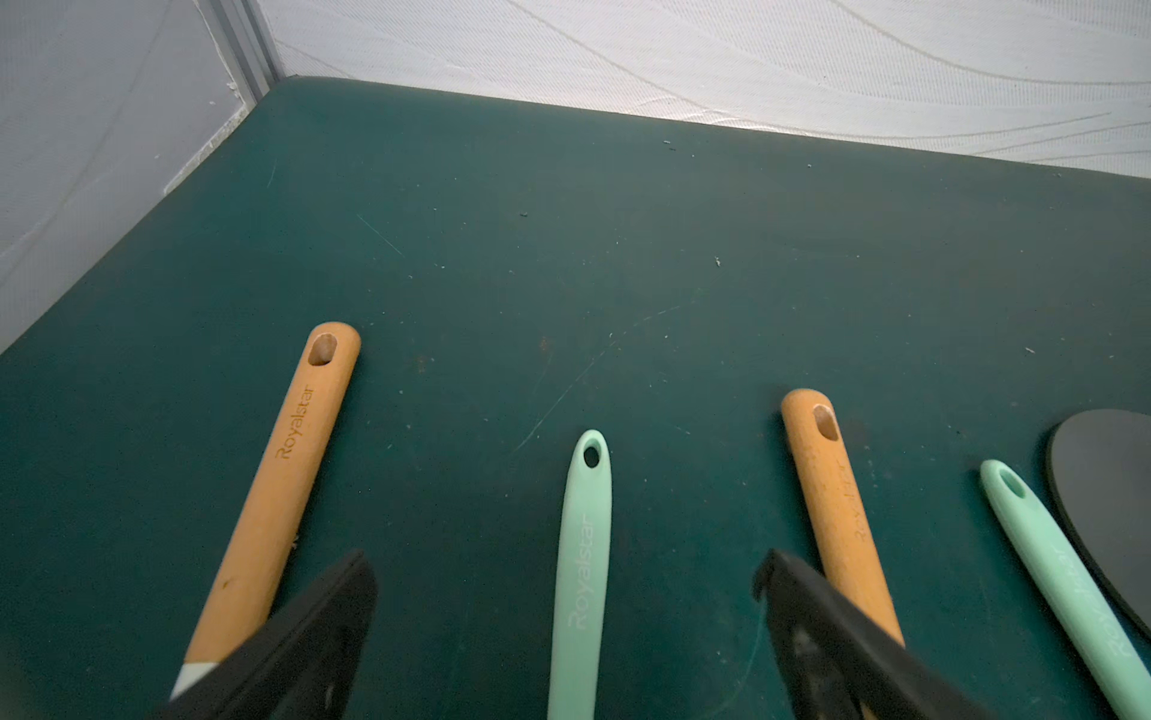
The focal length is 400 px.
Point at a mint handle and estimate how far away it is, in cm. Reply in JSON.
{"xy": [579, 498], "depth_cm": 15.9}
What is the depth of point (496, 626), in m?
0.14
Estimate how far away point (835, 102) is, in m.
0.37
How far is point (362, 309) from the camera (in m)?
0.21
